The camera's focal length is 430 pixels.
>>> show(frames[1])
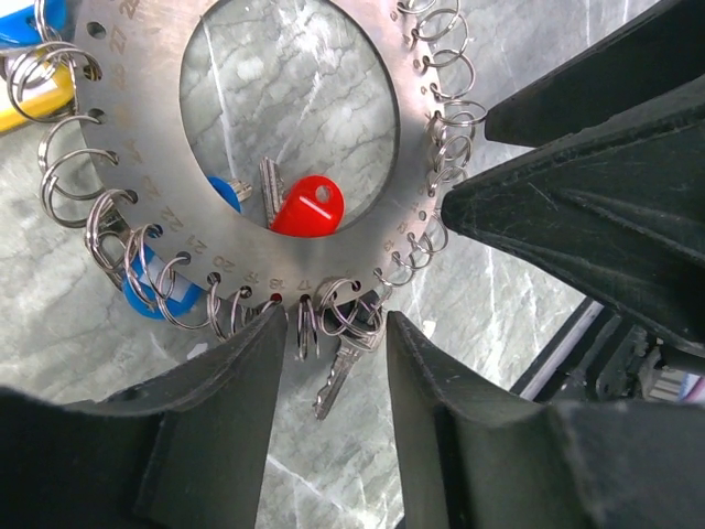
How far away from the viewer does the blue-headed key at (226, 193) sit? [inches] About 5.6 inches.
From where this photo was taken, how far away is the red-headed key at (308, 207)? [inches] About 6.1 inches.
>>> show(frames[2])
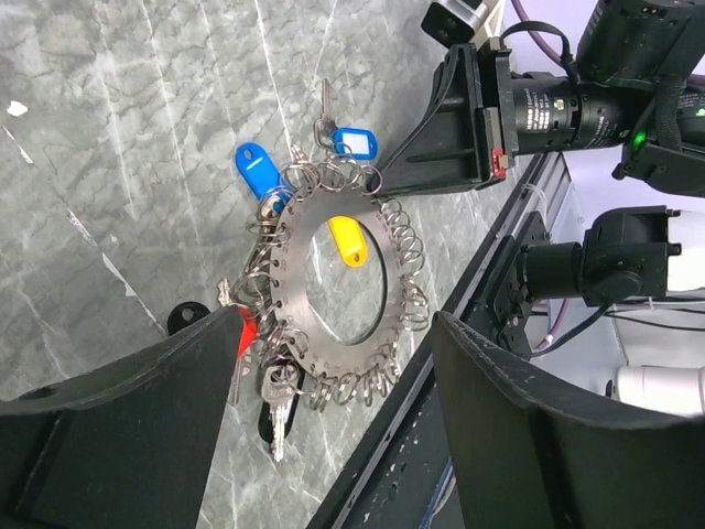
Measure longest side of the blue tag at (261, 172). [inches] About 1.6 inches.
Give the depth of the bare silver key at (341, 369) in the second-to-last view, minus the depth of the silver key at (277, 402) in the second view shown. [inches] -2.6 inches.
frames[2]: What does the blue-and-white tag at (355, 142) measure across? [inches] About 0.9 inches.
